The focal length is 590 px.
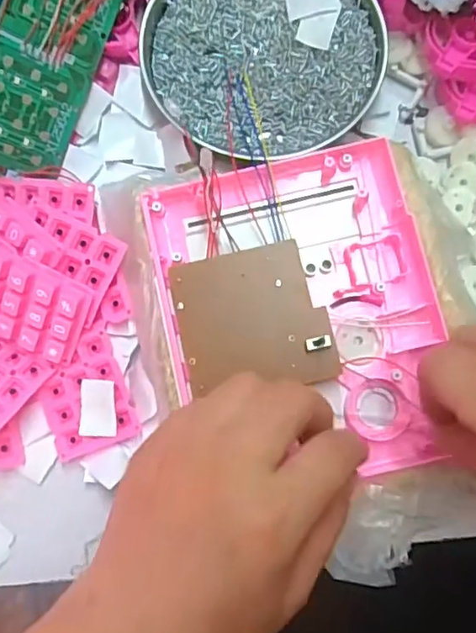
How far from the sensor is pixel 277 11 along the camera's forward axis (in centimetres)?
34.3

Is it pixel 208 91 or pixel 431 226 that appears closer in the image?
pixel 431 226

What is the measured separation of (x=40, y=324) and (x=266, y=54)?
201 mm

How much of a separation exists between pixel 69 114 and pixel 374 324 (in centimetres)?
20.8

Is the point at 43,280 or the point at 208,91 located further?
the point at 208,91

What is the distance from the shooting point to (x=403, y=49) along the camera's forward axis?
34.6 centimetres

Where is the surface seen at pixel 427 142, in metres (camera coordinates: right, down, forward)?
(0.110, -0.101, 0.340)

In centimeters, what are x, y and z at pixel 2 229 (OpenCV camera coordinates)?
(-12.5, -4.6, 31.6)

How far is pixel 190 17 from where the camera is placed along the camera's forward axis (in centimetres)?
34.7

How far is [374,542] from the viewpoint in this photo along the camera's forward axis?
29.0 cm

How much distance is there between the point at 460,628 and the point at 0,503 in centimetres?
28.3

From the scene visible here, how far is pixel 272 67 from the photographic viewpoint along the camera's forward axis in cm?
34.4

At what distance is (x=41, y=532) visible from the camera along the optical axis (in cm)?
33.1

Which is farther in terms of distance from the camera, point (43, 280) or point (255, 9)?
point (255, 9)

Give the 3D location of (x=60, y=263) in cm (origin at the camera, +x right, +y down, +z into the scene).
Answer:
(-9.4, -2.8, 31.6)

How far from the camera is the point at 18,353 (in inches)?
13.01

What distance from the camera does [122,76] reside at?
1.152ft

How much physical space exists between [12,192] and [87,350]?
0.10 m

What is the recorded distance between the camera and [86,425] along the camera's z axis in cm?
32.3

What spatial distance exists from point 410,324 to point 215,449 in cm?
13.1

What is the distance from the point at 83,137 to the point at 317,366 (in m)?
0.19
